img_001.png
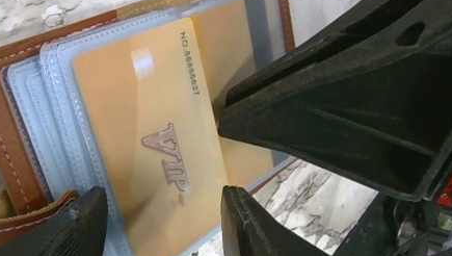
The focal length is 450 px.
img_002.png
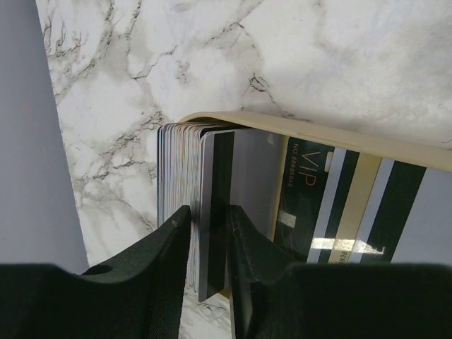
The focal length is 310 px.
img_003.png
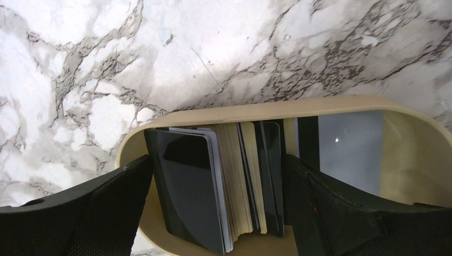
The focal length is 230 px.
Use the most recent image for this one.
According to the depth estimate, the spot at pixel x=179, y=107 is 18 cm from the camera.
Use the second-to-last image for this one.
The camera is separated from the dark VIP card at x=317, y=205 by 16 cm.
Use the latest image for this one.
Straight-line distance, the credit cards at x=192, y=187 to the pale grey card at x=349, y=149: 10 cm.
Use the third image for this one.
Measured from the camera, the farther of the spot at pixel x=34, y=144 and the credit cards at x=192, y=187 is the spot at pixel x=34, y=144.
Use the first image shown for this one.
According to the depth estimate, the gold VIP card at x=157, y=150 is 16 cm from the camera.
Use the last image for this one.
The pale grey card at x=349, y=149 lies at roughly 15 cm from the camera.
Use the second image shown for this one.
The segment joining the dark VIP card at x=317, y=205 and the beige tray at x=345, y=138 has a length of 4 cm.
